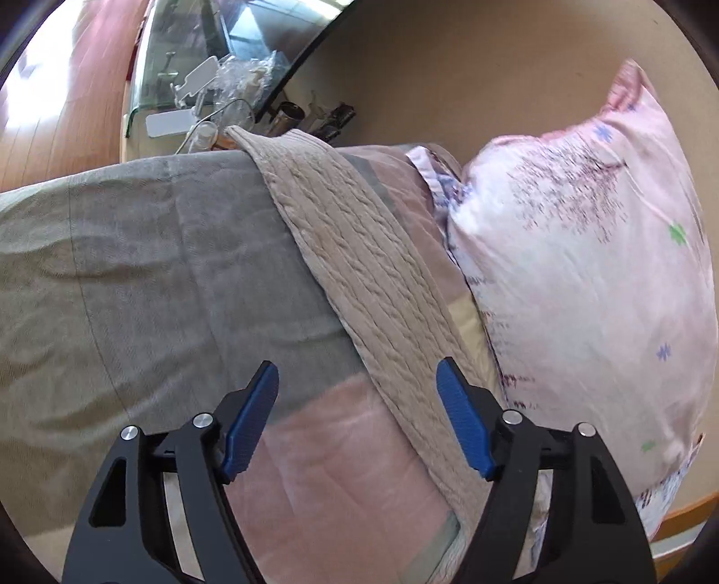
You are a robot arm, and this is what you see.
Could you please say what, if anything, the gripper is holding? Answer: It is holding nothing.
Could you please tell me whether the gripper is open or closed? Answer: It is open.
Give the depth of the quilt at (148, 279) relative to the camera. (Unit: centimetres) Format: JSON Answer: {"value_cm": 9.6}
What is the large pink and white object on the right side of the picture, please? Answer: A pillow.
